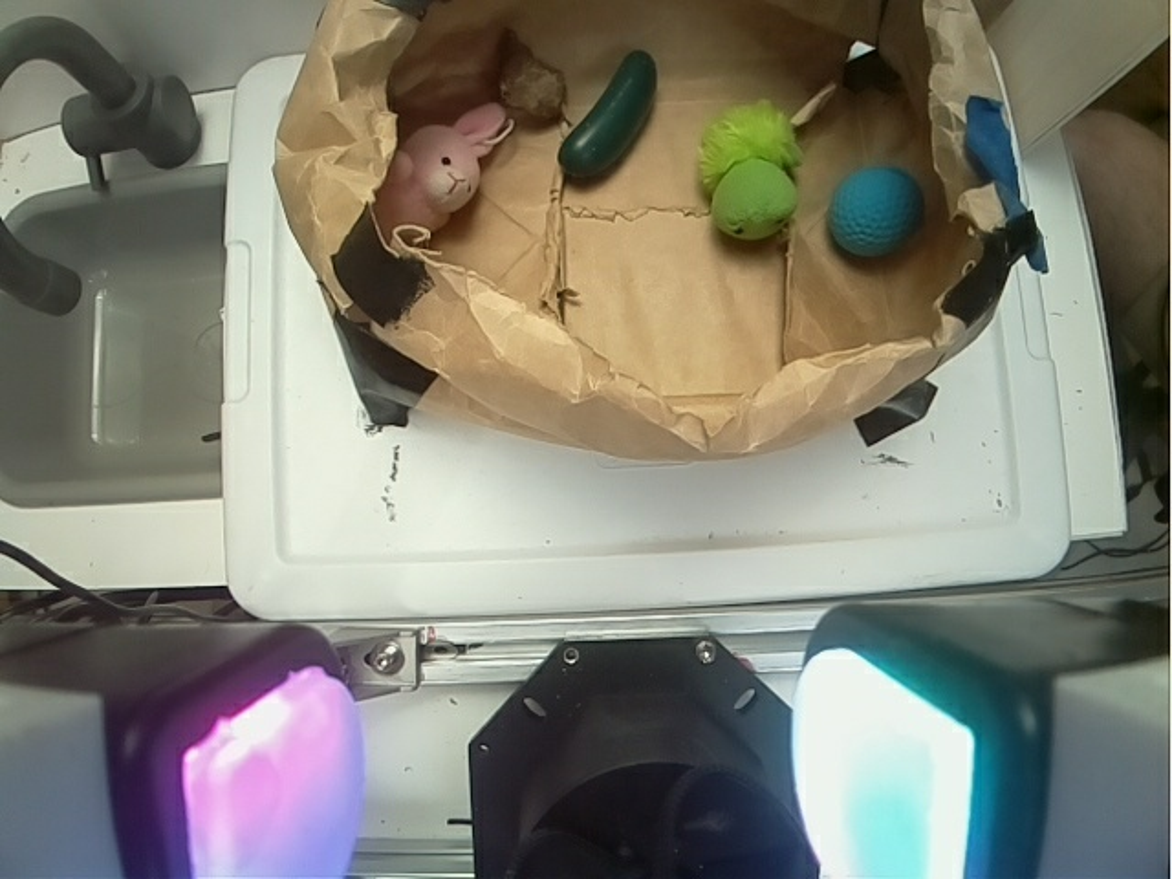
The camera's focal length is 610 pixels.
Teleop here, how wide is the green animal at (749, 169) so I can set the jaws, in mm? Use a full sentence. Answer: The green animal at (749, 169) is roughly 43 mm across.
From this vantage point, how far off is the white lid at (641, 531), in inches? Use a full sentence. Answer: The camera sees the white lid at (641, 531) at a depth of 11.6 in.
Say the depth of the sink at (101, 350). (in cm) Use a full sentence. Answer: The sink at (101, 350) has a depth from the camera of 36.9 cm.
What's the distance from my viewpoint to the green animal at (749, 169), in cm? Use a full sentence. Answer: Measured from the camera, the green animal at (749, 169) is 26.0 cm away.
